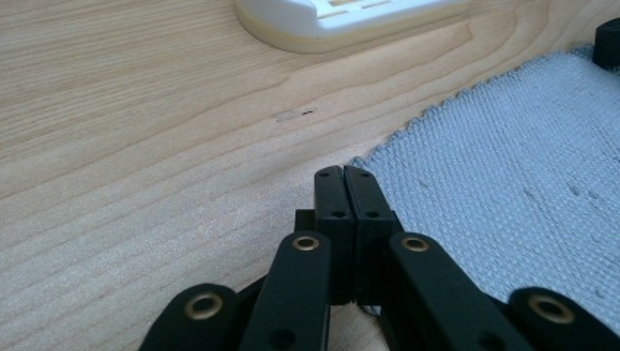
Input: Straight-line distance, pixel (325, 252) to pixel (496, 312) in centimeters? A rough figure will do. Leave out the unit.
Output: 3
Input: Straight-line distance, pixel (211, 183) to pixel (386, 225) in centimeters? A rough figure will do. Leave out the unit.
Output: 6
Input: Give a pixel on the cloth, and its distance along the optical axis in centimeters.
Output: (511, 182), 14cm
